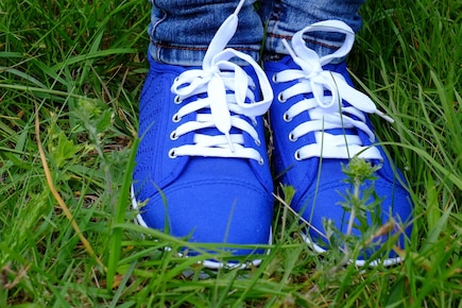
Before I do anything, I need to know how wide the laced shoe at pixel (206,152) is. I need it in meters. It's about 0.092m across.
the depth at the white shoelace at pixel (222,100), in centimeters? It's roughly 76.5cm from the lens.
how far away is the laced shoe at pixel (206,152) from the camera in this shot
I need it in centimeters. Its depth is about 74.8cm.
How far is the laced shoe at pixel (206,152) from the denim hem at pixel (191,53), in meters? Somewhere around 0.089m.
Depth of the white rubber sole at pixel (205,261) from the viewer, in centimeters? Looks like 68.7cm.
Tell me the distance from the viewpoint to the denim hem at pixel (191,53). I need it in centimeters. I'd estimate 79.7cm.
